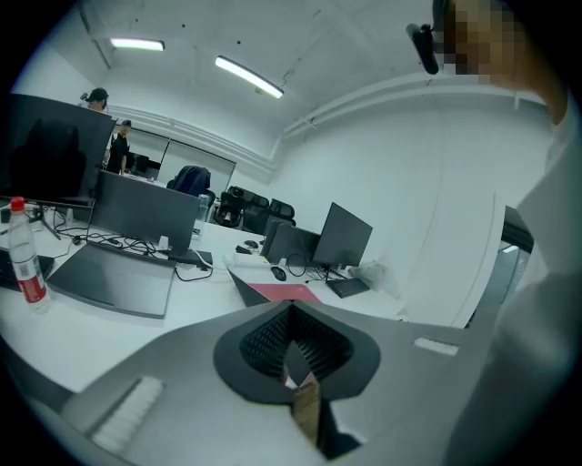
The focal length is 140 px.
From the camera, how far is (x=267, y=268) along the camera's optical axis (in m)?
0.72

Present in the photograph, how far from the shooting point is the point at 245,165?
3199mm

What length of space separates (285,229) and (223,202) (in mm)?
2292

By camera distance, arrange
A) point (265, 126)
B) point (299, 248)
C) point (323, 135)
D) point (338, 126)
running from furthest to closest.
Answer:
point (265, 126)
point (323, 135)
point (338, 126)
point (299, 248)

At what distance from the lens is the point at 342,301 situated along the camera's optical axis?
0.64m

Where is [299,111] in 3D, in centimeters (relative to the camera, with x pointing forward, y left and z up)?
(236.2, -19.9, 258.8)

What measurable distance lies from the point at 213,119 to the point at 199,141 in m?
0.61

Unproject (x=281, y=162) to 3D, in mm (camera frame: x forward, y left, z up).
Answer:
(3322, 229, 1821)

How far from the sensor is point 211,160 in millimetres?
2863

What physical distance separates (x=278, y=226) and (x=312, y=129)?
9.810 feet

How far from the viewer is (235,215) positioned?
8.810ft

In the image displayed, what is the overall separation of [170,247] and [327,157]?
2290 millimetres

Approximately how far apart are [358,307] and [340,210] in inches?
21.37

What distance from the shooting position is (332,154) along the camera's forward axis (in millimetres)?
1950

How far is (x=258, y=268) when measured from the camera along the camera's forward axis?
680mm

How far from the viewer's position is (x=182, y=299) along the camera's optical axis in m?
0.30

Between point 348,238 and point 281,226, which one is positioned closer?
point 281,226

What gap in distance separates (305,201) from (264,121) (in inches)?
89.70

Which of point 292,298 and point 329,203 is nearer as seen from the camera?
point 292,298

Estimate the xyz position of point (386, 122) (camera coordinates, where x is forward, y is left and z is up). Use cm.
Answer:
(126.8, -125.2, 143.1)

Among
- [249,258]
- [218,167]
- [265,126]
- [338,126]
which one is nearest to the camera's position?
[249,258]

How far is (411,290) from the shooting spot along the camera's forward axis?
851mm

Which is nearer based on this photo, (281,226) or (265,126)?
(281,226)
